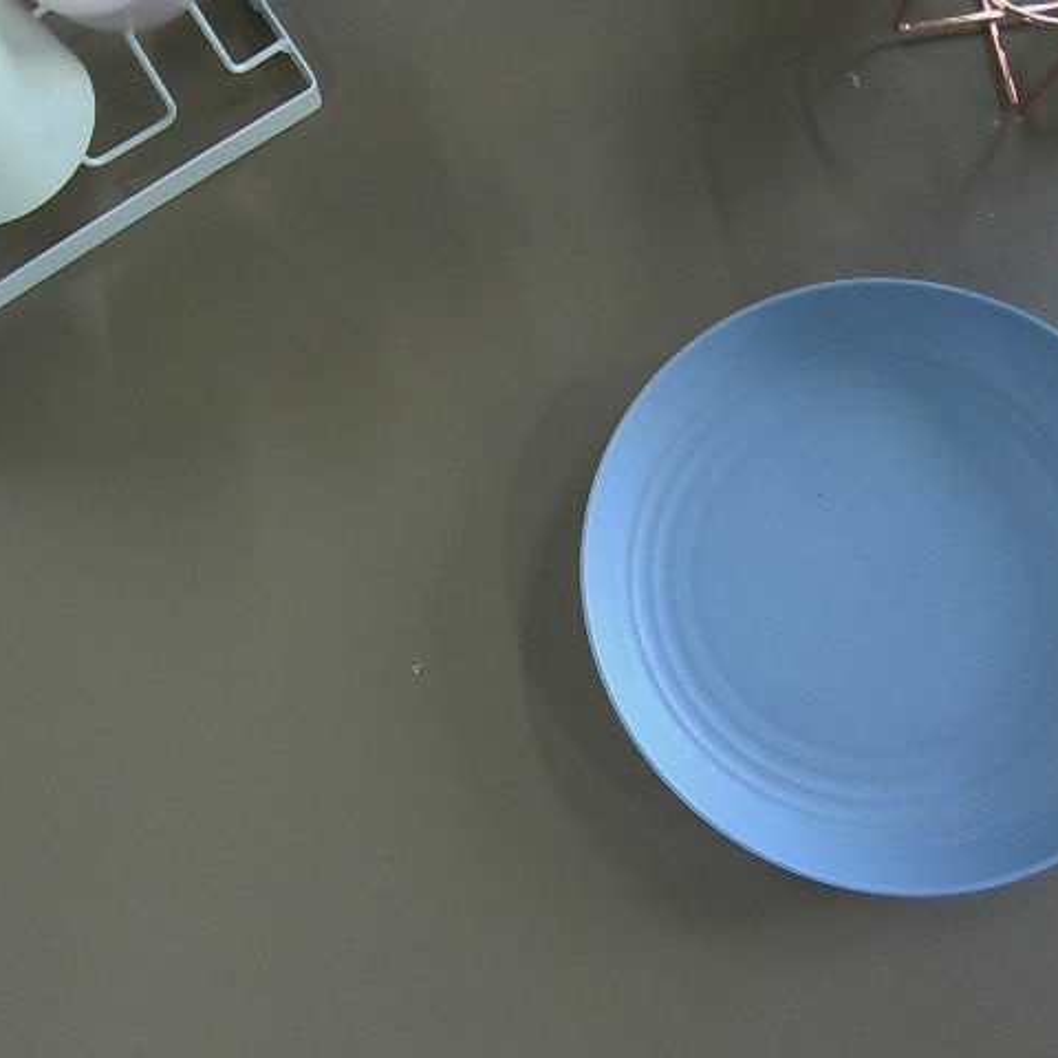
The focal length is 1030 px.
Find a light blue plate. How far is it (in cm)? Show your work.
Position in the image: (871, 516)
Opposite edges: (867, 281), (867, 889)
Apparent size = 889 - 281 = 608 px
True size ≈ 22.6 cm
Distance from the camera = focal length * true size / apparent size = 1030 * 22.6 / 608 = 38.3 cm
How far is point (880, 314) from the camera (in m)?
0.40
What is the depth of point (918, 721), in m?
0.39
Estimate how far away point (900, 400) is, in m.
0.41
